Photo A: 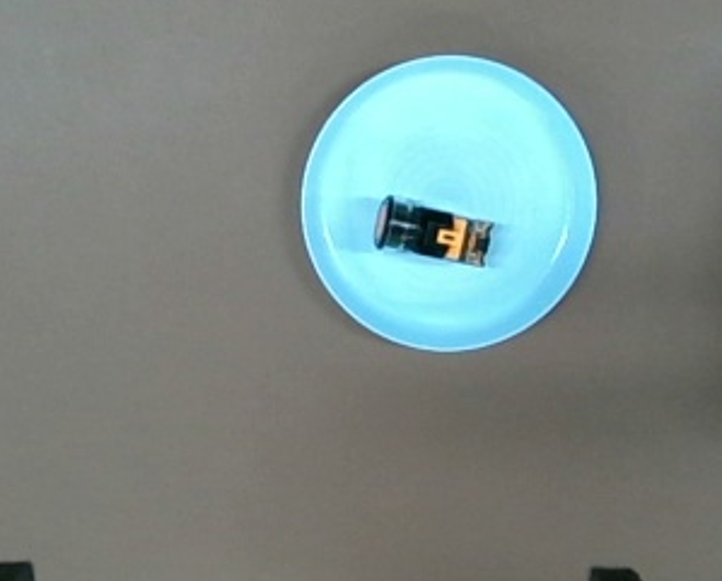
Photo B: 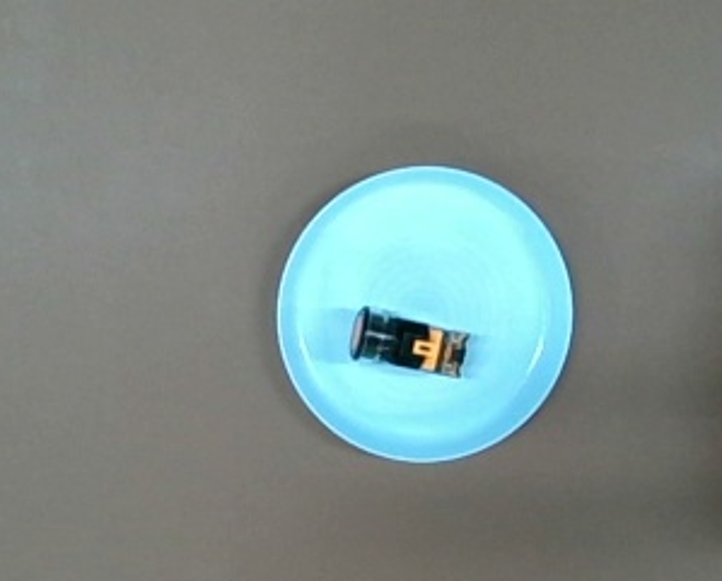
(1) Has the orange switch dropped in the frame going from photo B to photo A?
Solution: no
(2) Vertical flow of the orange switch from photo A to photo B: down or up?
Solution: down
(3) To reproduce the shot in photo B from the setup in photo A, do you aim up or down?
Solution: up
